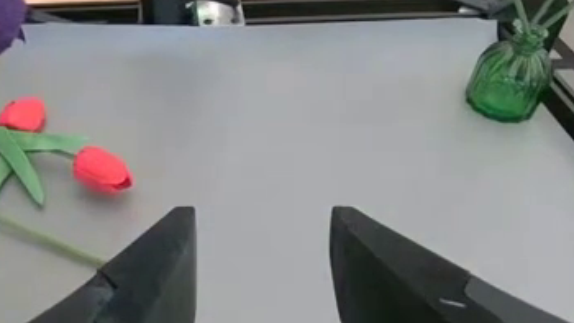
Reading the scene left to right like a line of text, which comes first, the stem @ (x=45, y=240) or the green vase @ (x=507, y=84)? the stem
Which side of the green vase @ (x=507, y=84), right or left in the camera view, faces away from the stem @ (x=45, y=240)? right
